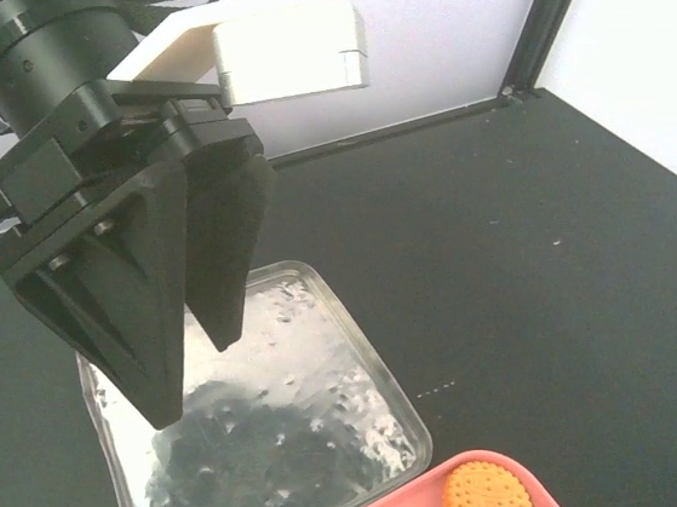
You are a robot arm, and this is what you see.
Q1. depth from camera for the point at x=368, y=447
(Unit: inches) Round it. Digits only.
A1. 13

Q2. depth from camera for the point at x=480, y=104
(Unit: inches) Round it. Digits only.
A2. 28

Q3. depth from camera for the point at x=84, y=101
(Unit: inches) Round it. Digits only.
A3. 5

Q4. depth from camera for the point at x=268, y=376
(Unit: inches) Round it. Digits only.
A4. 14

Q5. depth from camera for the point at x=488, y=450
(Unit: inches) Round it. Digits only.
A5. 13

Q6. depth from camera for the point at x=228, y=356
(Unit: inches) Round it. Digits only.
A6. 14

